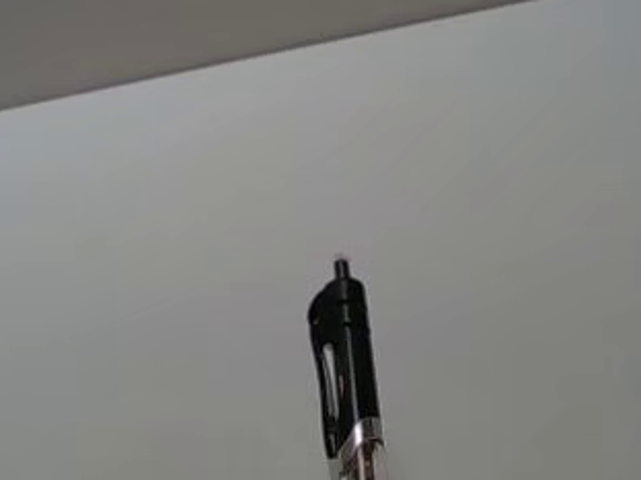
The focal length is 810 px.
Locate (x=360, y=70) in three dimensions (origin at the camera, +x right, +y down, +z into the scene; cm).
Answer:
(1.9, -7.9, 38.9)

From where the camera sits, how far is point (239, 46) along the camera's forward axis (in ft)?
1.410

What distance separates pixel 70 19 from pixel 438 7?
18.6 cm

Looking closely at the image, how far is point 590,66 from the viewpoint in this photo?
0.376m

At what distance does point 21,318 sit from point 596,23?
29.8cm

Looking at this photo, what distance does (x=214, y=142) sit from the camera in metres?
0.357

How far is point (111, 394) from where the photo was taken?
0.262 metres

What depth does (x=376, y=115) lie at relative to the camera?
0.361m

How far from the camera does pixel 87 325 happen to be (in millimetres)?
285

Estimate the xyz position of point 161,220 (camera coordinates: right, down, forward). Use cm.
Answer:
(-6.2, -0.7, 32.2)

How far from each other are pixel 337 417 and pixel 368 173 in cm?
15.4

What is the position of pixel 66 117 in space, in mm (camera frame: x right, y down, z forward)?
(-116, -55, 380)

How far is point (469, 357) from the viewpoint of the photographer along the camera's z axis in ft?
0.855

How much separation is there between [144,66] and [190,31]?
3.0 centimetres

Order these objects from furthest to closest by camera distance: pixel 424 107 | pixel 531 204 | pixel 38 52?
pixel 38 52, pixel 424 107, pixel 531 204

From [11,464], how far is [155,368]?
5.3 centimetres

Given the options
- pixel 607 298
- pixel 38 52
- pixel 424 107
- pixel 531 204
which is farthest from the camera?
pixel 38 52

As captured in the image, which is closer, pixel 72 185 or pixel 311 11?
pixel 72 185

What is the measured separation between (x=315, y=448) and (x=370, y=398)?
54 millimetres

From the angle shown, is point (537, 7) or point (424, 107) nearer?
point (424, 107)

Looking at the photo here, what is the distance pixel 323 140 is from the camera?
35.2 centimetres

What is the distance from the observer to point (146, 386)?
10.39 inches

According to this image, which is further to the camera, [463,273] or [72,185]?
[72,185]
